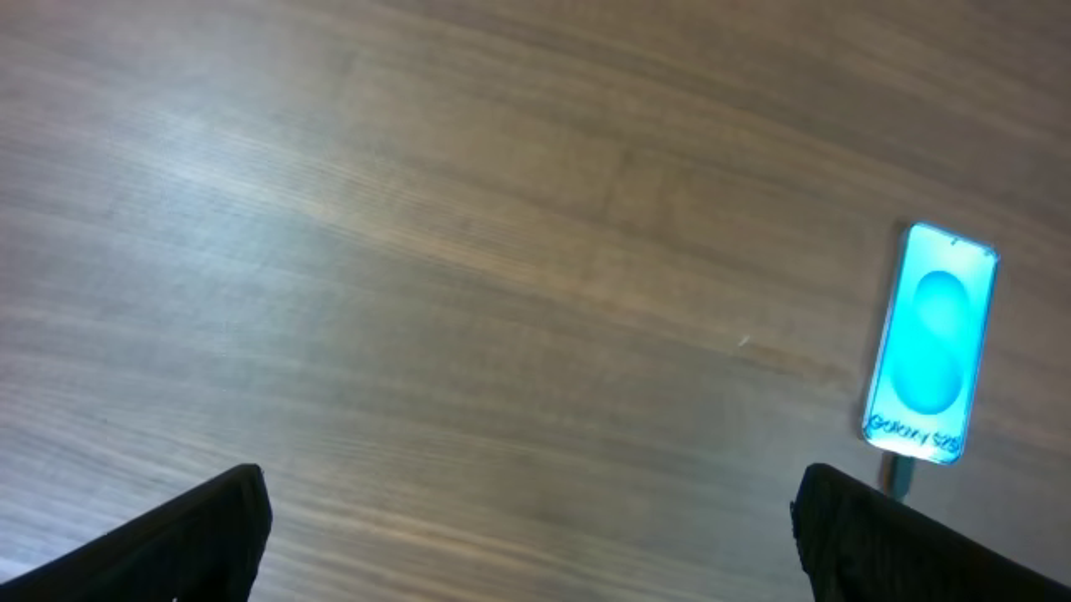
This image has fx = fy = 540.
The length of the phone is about 14.9 cm.
